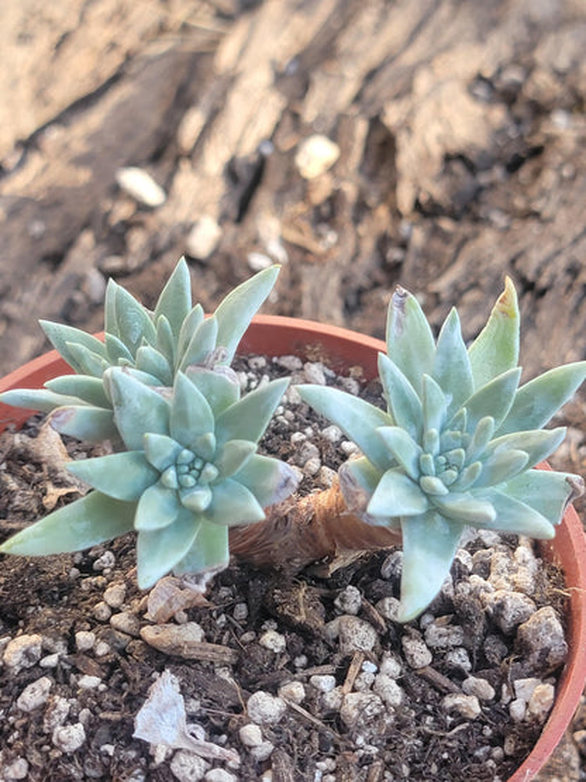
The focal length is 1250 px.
In this picture, how far from the camera is the dry leaf fragment at pixel [173, 723]? Answer in mm. Leave out the unit.
201
Say the depth of the brown woody stem. Answer in mm. Leave out the unit.
209
Compute the norm of the vector from the dry leaf fragment at pixel [173, 723] to the brown woody stem at pixel [307, 533]. Answer in mm. Leave out the unit.
38
What is the distance between the pointed succulent leaf at pixel [426, 560] and pixel [443, 638], measured point to point? Answer in mm. Leave out the unit.
47
Depth estimate for the pointed succulent leaf at pixel [426, 560], please. Answer in mm. Leave out the unit.
177
